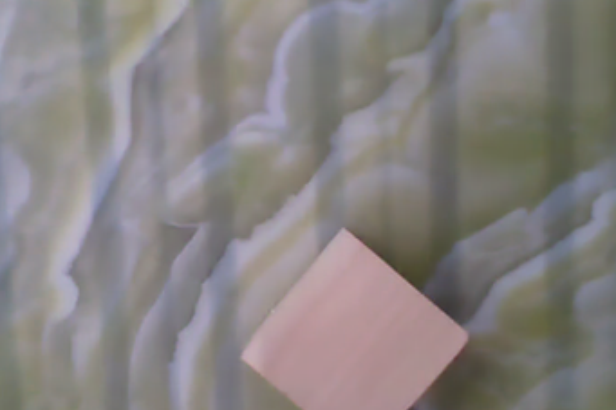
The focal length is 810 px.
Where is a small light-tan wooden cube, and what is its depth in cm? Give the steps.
Location: (356, 342)
Edge pixels: (300, 407), (407, 282)
Size in pixels = sqrt((407 - 300)**2 + (407 - 282)**2) = 165 px
True size ~ 5.0 cm
Distance from the camera = focal length * true size / size in pixels = 810 * 5.0 / 165 = 24.5 cm
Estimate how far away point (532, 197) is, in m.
0.284
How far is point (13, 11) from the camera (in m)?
0.281
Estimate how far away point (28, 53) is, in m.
0.282
